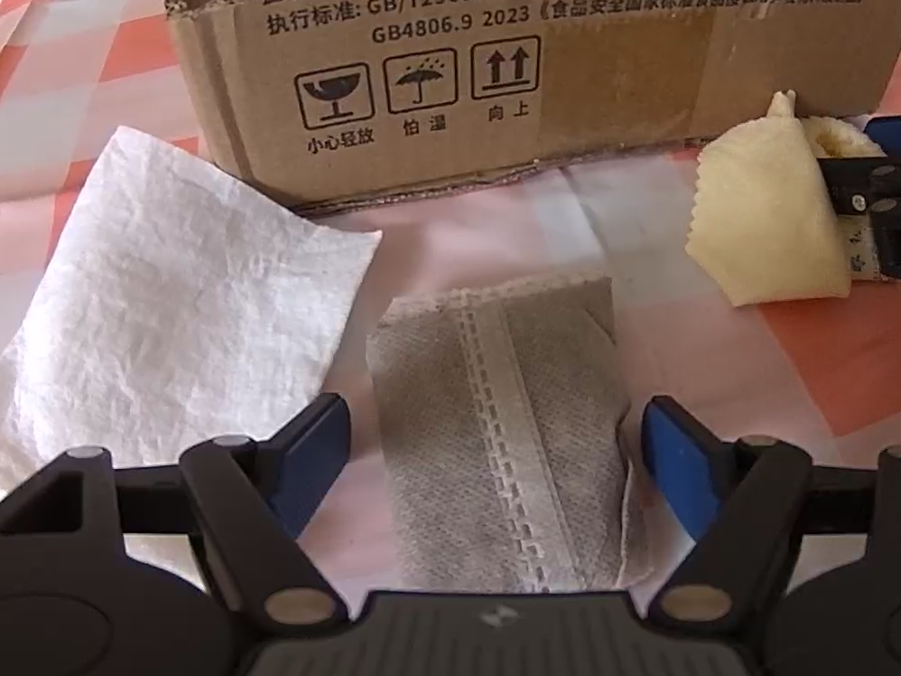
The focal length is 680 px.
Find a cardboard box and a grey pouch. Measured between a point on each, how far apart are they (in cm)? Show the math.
Cardboard box: pixel (507, 59), depth ≈ 18.2 cm
Grey pouch: pixel (503, 401), depth ≈ 14.5 cm
Gap in the image plane ≈ 8.6 cm
Depth gap = 18.2 − 14.5 = 3.7 cm
Straight-line distance = √(gap in the image plane² + depth gap²) = √(8.6² + 3.7²) = 9.4 cm
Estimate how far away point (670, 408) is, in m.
0.129
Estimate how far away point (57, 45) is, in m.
0.277
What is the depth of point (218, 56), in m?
0.155
